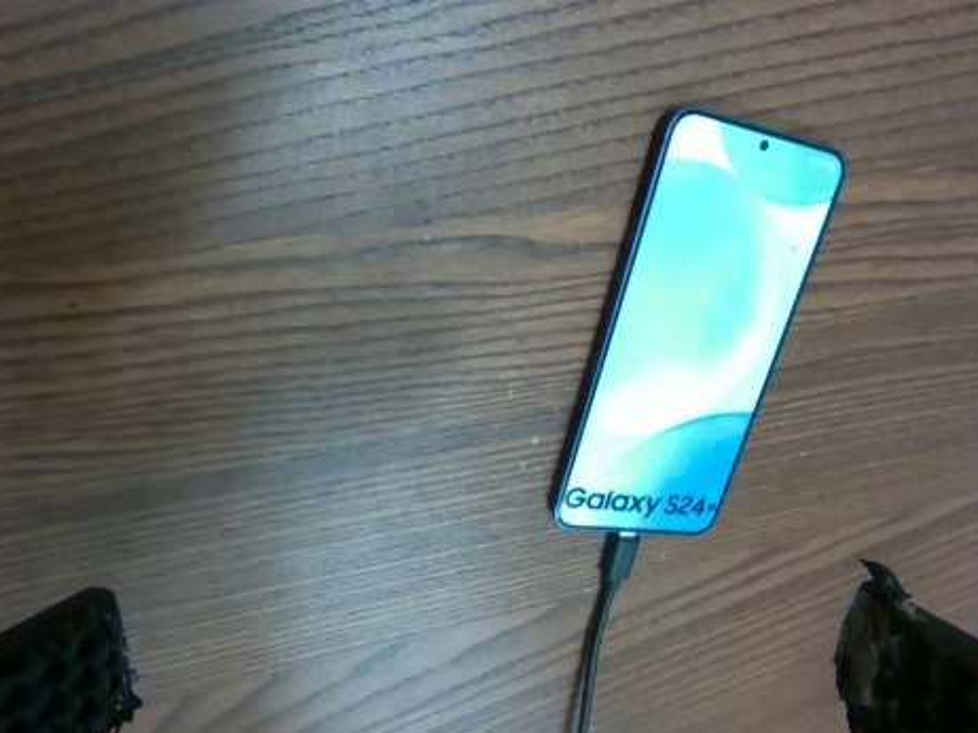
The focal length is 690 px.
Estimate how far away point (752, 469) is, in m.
0.30
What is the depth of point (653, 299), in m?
0.24
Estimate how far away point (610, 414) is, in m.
0.26
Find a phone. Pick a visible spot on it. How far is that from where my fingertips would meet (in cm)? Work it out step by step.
Where the fingertips would meet: at (455, 627), depth ≈ 9.5 cm
Phone: at (741, 183), depth ≈ 23.6 cm
Ahead = object depth − fingertip depth = 23.6 − 9.5 = 14.1 cm
Right of the fingertips ≈ 9.7 cm
Down from the fingertips ≈ -10.3 cm
Distance = √(ahead² + right² + down²) = √(14.1² + 9.7² + (-10.3)²) = 20.0 cm
